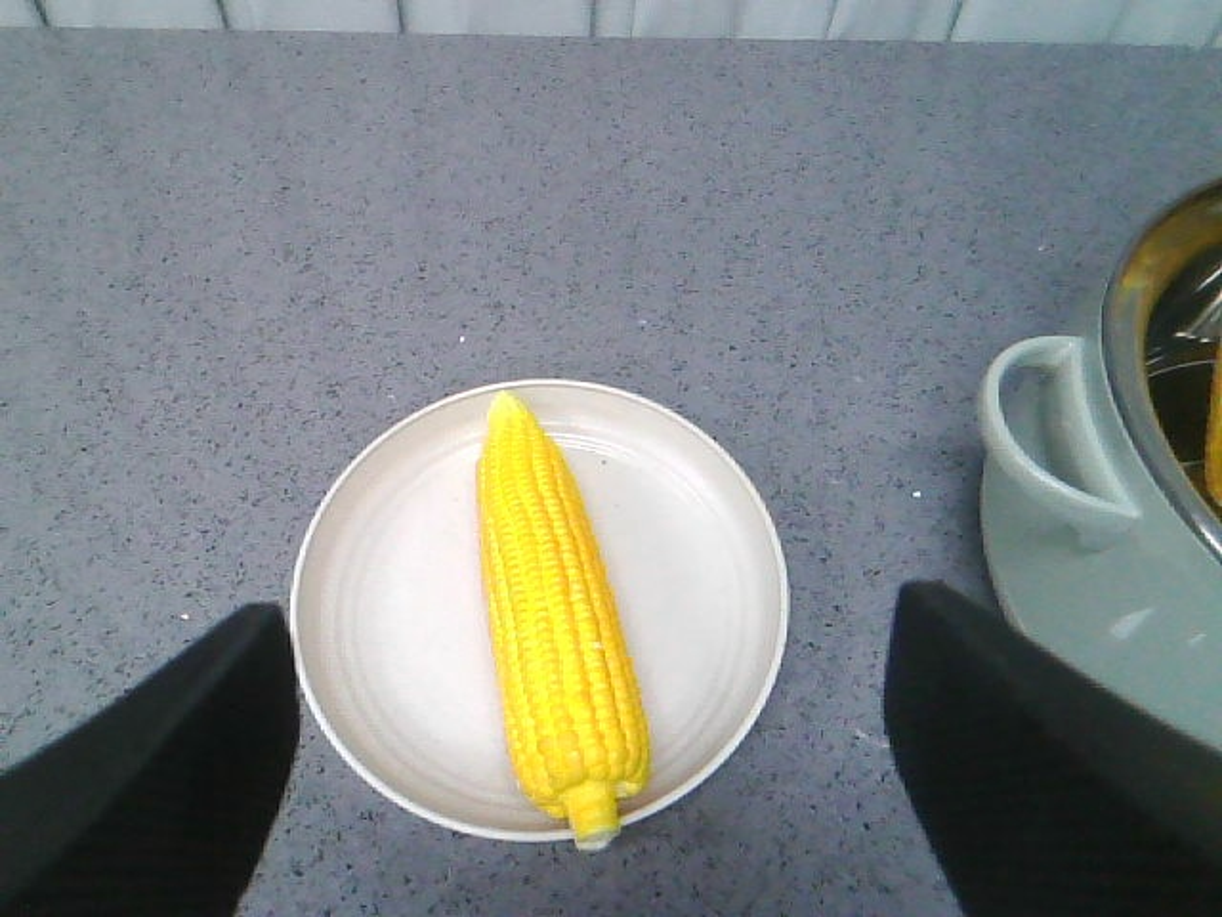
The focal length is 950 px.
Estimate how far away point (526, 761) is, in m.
0.33
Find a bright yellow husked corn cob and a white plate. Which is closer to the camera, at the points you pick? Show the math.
Bright yellow husked corn cob: pixel (569, 698), depth ≈ 32.6 cm
White plate: pixel (388, 616), depth ≈ 39.2 cm
Depths: 32.6 < 39.2
Answer: bright yellow husked corn cob
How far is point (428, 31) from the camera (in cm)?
65.5
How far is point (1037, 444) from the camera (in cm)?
33.8
